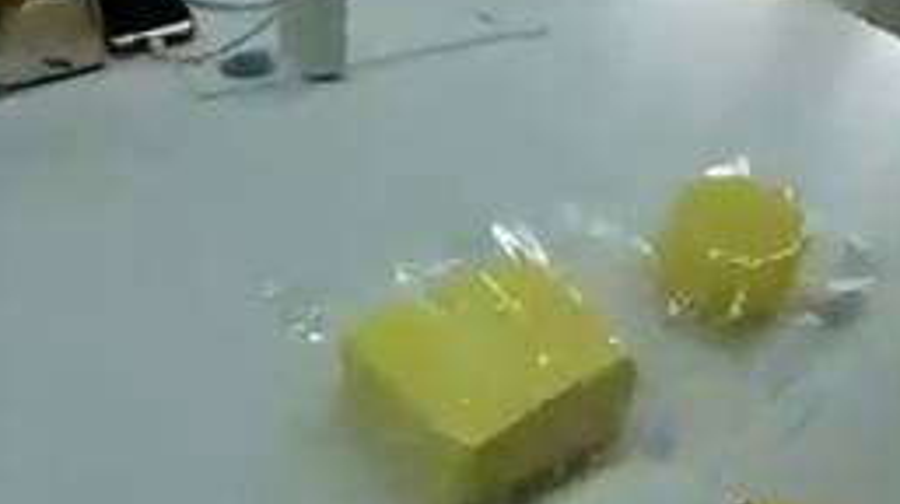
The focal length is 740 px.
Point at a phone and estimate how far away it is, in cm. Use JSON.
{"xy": [141, 1], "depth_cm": 53.1}
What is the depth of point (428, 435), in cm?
22.5
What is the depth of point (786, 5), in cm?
83.3
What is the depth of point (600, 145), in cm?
47.4
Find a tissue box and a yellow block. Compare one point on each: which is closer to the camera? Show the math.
Tissue box: pixel (492, 376), depth ≈ 24.6 cm
Yellow block: pixel (730, 243), depth ≈ 34.2 cm
Compare the depths: 24.6 < 34.2
Closer to the camera: tissue box
